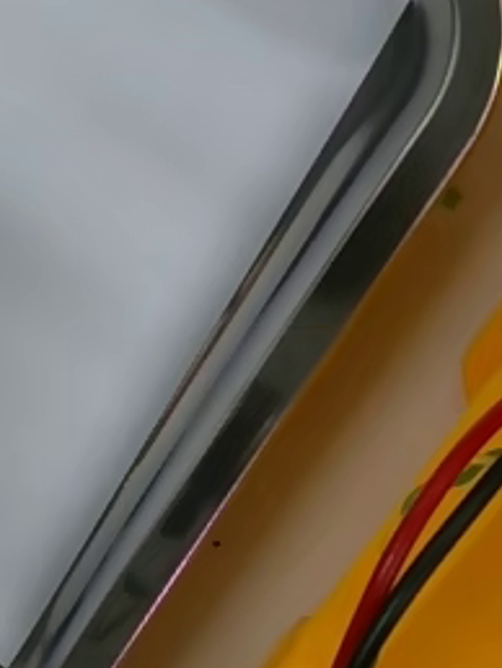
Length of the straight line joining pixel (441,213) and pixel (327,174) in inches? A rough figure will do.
Approximately 1 inch.

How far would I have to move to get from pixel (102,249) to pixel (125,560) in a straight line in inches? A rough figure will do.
Approximately 3 inches.

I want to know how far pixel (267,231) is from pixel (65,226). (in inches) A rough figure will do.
Approximately 2 inches.

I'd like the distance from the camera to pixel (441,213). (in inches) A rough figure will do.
Approximately 9 inches.

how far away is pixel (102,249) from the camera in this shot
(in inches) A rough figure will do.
Approximately 10 inches.

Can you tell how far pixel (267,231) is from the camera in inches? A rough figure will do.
Approximately 10 inches.

